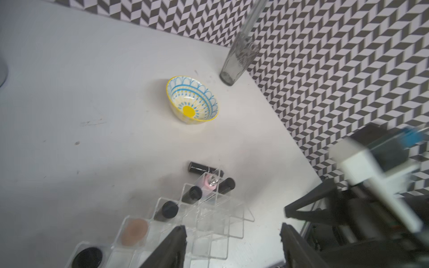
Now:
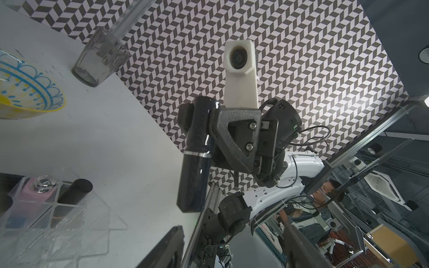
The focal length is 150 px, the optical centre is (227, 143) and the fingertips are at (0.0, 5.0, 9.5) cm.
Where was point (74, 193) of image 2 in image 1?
[225, 188]
